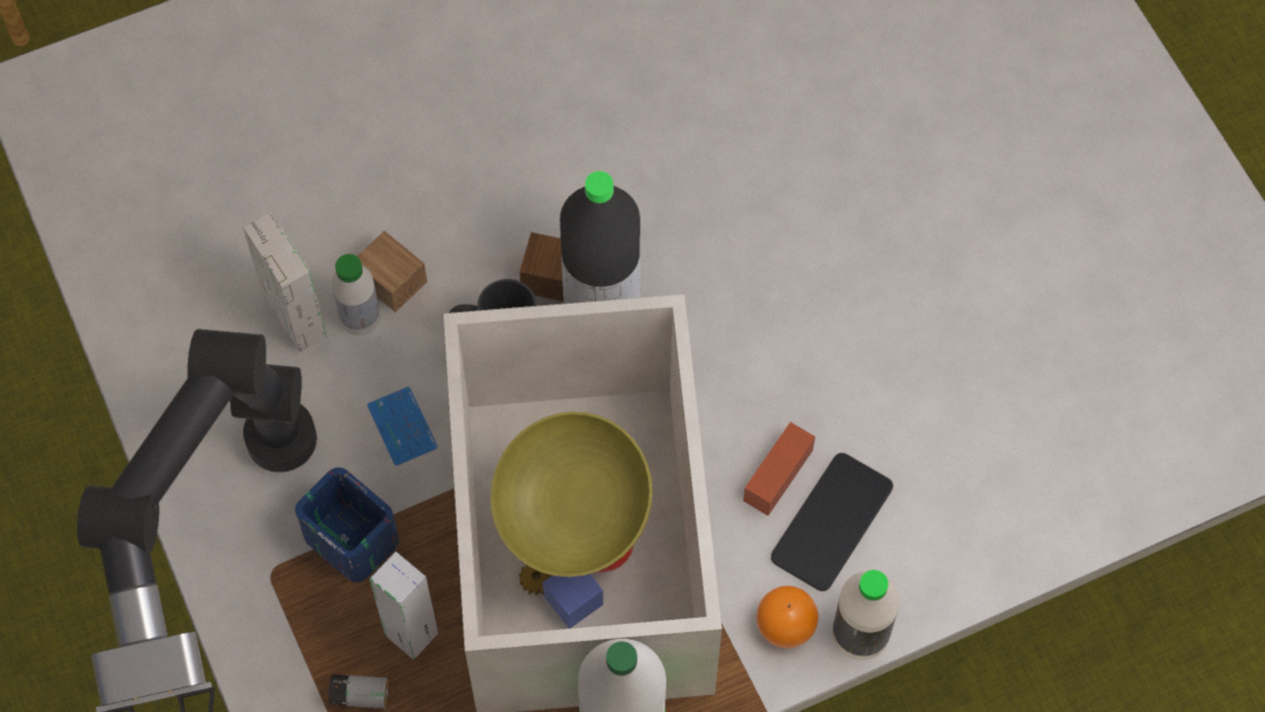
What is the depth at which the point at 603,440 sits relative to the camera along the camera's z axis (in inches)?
101.20

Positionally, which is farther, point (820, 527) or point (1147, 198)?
point (1147, 198)

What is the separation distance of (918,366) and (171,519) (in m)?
0.875

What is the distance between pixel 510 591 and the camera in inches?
106.01

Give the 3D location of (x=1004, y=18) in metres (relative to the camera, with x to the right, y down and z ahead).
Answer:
(0.465, -0.421, 3.021)

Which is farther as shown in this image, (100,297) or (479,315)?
(100,297)

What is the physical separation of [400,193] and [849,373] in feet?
1.910

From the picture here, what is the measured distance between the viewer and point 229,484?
108.31 inches

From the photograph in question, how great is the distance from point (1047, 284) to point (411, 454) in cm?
77.4

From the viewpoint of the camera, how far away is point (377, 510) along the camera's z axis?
2678 mm

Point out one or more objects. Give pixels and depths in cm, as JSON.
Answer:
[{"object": "box", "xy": [404, 605], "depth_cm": 251.3}, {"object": "bin", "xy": [347, 524], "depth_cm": 272.7}]

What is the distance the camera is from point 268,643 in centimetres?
267.0

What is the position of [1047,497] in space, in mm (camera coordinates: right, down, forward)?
(470, 161, 2745)

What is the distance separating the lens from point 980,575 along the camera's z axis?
2.705 m

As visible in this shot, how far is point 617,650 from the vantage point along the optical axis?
234.2 centimetres

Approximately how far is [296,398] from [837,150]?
0.741 metres

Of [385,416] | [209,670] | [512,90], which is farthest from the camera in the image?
[209,670]

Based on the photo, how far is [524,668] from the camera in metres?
2.505
